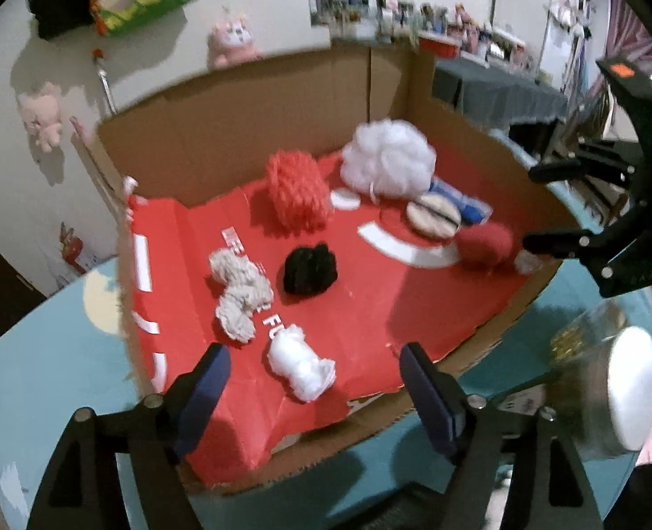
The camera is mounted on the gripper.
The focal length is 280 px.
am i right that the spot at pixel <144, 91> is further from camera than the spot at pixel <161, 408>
yep
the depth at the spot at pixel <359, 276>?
approximately 0.215m
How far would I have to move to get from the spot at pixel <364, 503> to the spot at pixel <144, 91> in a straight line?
approximately 1.174m
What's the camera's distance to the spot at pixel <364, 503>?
approximately 0.122m
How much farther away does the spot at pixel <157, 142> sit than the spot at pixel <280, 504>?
approximately 0.072m
